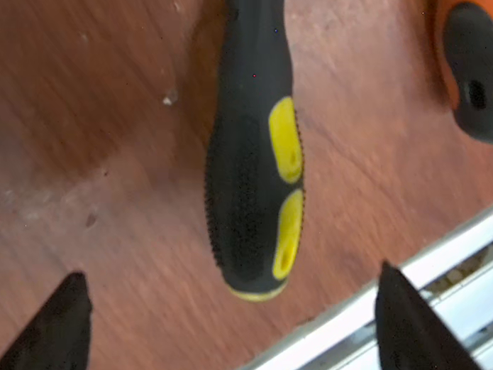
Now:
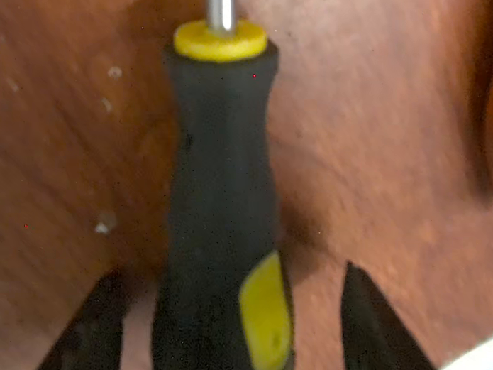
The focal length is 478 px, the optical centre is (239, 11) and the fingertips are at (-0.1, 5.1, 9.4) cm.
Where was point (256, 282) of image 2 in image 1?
[279, 114]
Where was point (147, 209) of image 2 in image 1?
[199, 88]
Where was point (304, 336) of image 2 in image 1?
[310, 209]
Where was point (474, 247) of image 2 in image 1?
[437, 143]
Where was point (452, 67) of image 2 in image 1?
out of view
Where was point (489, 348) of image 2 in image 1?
[456, 240]
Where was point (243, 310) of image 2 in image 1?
[271, 130]
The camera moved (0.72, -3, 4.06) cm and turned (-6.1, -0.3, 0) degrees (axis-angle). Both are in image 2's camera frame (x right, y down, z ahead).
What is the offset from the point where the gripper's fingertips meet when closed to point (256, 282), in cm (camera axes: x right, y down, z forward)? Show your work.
Same point in image 1: (279, 114)
Lens distortion: small
Corrected for the turn = (279, 114) rotated by (6.1, 0.3, 0) degrees = (281, 62)
Disparity in y = 62 − 282 = -220 px
Pixels from centre = 62 − 11 = 51 px
Depth = (focal length × move down − pixels from centre × move ahead) / disparity = (478 × (-3) − 51 × 4.06) / (-220) = (-1434 − 207.06) / (-220) = -1641.06 / (-220) = 7.5 cm
Right of the camera ≈ 0.3 cm
Down from the camera ≈ 3.9 cm
Offset = (right, down, depth) − fingertips = (0.3, 3.9, 7.5) − (-0.1, 5.1, 9.4) = (0.4, -1.2, -1.9) cm
If I closed now, would that point be between the fingertips? no
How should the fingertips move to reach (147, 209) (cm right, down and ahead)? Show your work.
Same point in image 1: (199, 88)
Lens distortion: small
Corrected for the turn = (199, 88) rotated by (6.1, 0.3, 0) degrees = (202, 36)
Disparity in y = 36 − 209 = -173 px
Pixels from centre = 36 − 11 = 25 px
Depth = (focal length × move down − pixels from centre × move ahead) / disparity = (478 × (-3) − 25 × 4.06) / (-173) = (-1434 − 101.5) / (-173) = -1535.5 / (-173) = 8.9 cm
Right of the camera ≈ -1.7 cm
Down from the camera ≈ 3.4 cm
Offset = (right, down, depth) − fingertips = (-1.7, 3.4, 8.9) − (-0.1, 5.1, 9.4) = (-1.6, -1.7, -0.5) cm
If I closed now, would that point be between the fingertips? maybe
